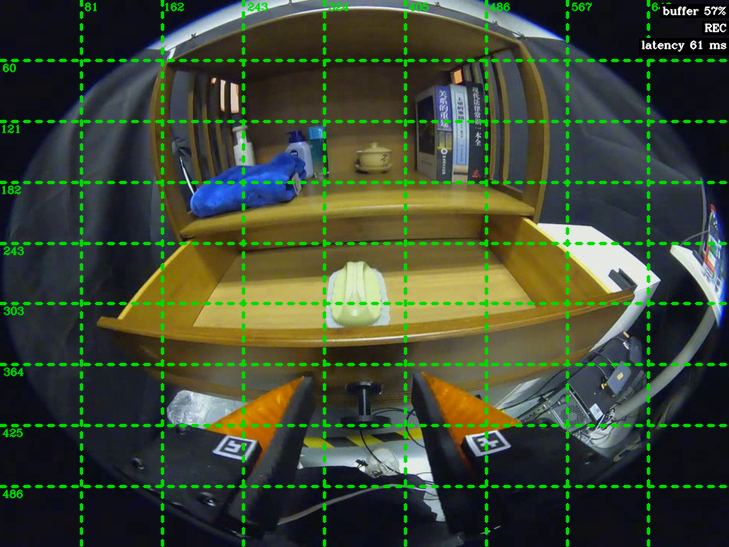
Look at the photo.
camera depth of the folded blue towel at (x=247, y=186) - 13.0 inches.
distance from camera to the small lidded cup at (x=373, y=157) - 20.8 inches.
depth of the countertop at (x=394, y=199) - 14.0 inches.
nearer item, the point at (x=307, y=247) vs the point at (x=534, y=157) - The point at (x=534, y=157).
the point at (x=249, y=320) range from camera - 12.8 inches.
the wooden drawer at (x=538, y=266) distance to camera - 11.8 inches.
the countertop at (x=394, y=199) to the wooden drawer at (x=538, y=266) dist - 9.6 inches.
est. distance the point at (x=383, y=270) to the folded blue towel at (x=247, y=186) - 10.6 inches.
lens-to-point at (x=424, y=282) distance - 14.9 inches.
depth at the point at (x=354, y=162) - 24.5 inches.
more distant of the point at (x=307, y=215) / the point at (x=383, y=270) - The point at (x=383, y=270).
